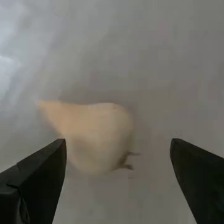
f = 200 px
Q1. How far does the spot at pixel (153, 195) lie from the point of view of this shot?
A1. about 18.0 centimeters

Q2. I'm trying to figure out how much farther back the spot at pixel (166, 53) is than the white garlic near (95, 143). Any idea?
A2. about 3.3 centimeters

Q3. Range to the spot at pixel (186, 10)?
A3. about 17.7 centimeters

